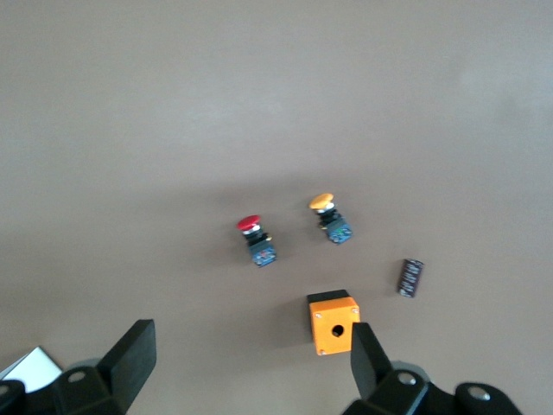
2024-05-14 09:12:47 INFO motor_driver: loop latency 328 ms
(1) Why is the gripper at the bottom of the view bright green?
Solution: The gripper isn't green; it is black.
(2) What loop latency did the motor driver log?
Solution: 328 ms
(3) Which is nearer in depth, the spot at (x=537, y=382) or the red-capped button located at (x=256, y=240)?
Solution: The red-capped button located at (x=256, y=240) sits closer.
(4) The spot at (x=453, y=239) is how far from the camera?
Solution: I'd say 23.2 in.
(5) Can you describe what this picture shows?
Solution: Two push-button switches, an orange and black box with a hole in it, and a small dark cylinder lie on a plain greyish surface, with black gripper fingers and part of a white object at the bottom edge.
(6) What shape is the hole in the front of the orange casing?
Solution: Round
